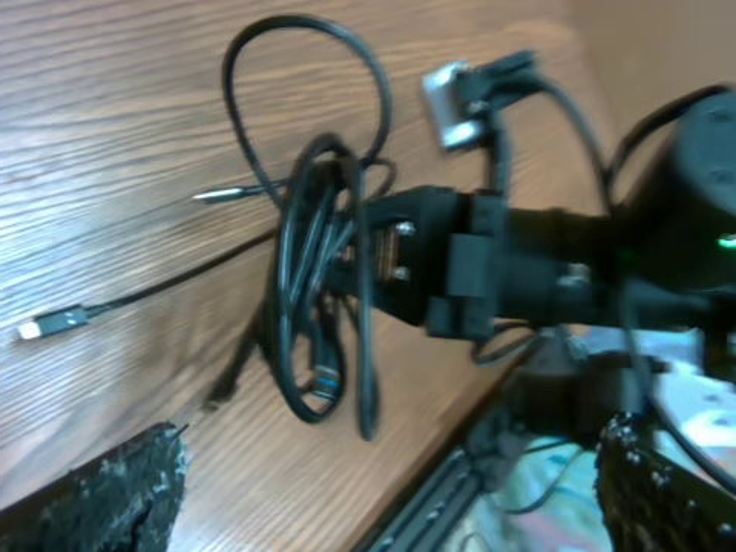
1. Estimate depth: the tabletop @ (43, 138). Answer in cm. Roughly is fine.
31
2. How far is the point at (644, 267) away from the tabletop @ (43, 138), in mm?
336
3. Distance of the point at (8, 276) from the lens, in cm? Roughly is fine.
29
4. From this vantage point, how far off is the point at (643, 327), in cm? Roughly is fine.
23
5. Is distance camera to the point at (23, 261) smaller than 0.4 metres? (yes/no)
yes
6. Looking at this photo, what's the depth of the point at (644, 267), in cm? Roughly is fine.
20
